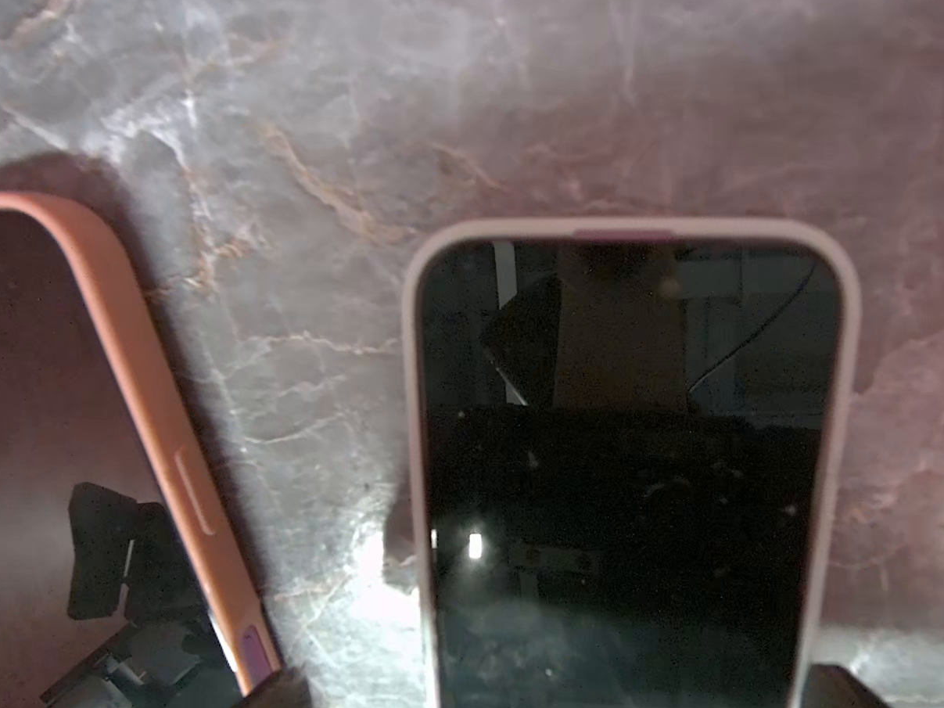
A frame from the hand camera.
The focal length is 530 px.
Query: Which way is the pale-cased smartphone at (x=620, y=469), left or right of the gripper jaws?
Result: right
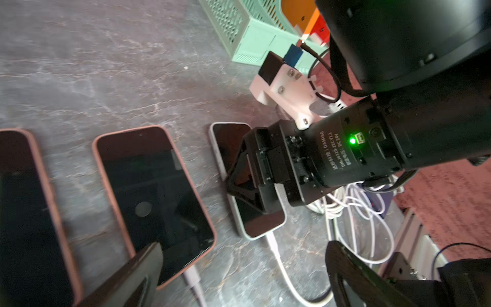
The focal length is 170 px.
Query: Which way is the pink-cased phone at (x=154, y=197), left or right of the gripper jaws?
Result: left
